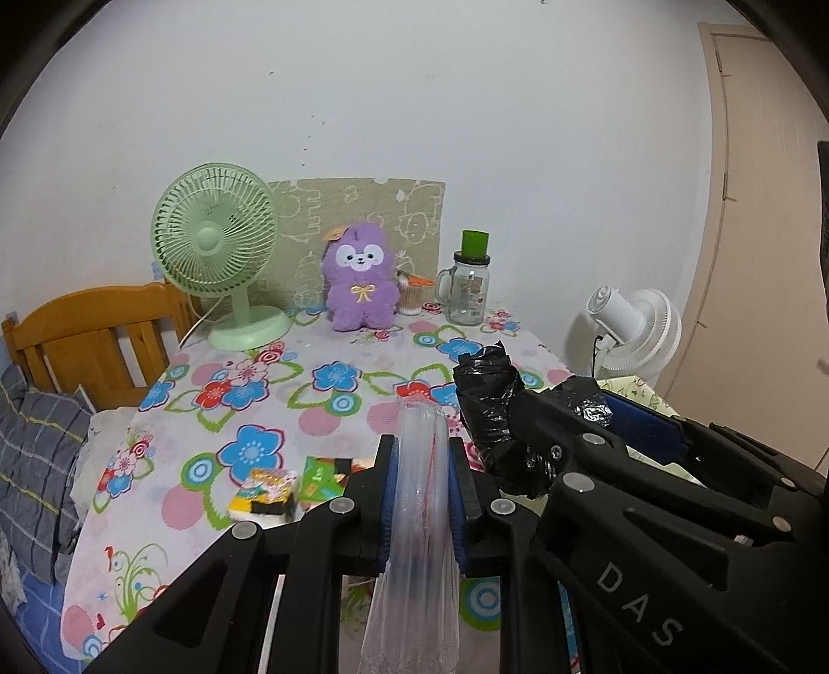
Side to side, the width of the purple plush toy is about 5.4 inches.
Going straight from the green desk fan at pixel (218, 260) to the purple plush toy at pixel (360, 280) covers 10.4 inches.
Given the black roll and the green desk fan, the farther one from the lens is the green desk fan.
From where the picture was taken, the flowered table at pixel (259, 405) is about 15.4 inches away.
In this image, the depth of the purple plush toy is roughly 22.5 inches.
